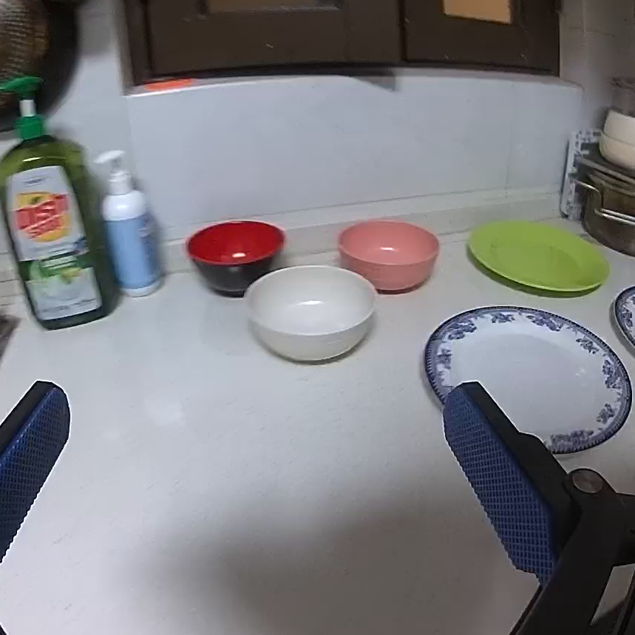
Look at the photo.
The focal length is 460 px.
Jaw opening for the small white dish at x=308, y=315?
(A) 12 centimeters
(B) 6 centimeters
A

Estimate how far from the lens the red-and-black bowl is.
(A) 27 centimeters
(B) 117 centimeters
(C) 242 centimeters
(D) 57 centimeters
D

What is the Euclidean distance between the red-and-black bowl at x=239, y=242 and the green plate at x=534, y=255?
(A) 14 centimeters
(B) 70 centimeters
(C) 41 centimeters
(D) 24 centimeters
C

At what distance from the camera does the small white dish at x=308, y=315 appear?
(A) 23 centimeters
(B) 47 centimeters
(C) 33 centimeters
B

